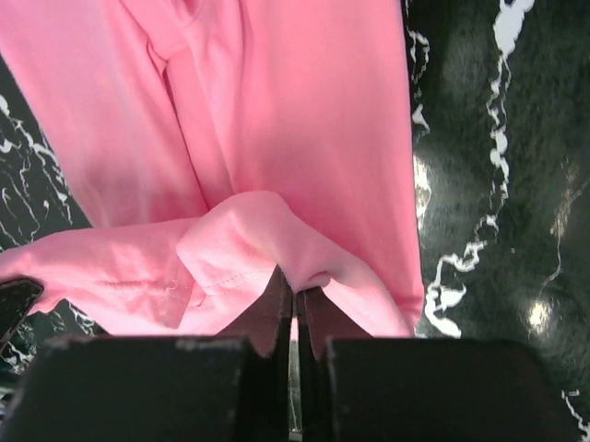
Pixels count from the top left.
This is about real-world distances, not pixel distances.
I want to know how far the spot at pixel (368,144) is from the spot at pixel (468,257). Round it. Taking depth into account, the spot at pixel (368,144) and the spot at pixel (468,257) are 0.10 m apart.
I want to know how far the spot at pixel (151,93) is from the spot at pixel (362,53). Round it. Taking depth into account, the spot at pixel (151,93) and the spot at pixel (362,53) are 0.12 m apart.
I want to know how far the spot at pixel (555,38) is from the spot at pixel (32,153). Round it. Taking depth into account, the spot at pixel (555,38) and the spot at pixel (32,153) are 0.31 m apart.
